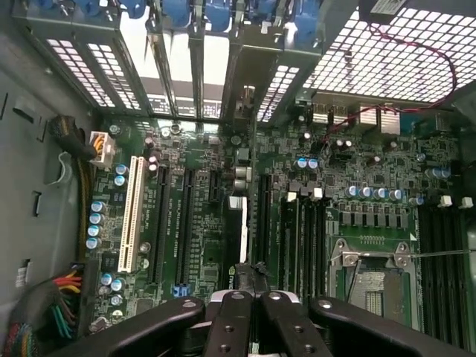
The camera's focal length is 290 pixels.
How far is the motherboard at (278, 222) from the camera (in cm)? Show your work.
Actual size ≈ 27.3 cm
Edge pixels: (90, 223), (419, 222)
Apparent size = √((419 - 90)² + (223 - 222)²) = 329 px
Depth = focal length × actual size / apparent size = 290 × 27.3 / 329 = 24.1 cm
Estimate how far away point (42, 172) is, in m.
0.171
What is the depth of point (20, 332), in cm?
14.5
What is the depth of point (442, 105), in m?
0.235
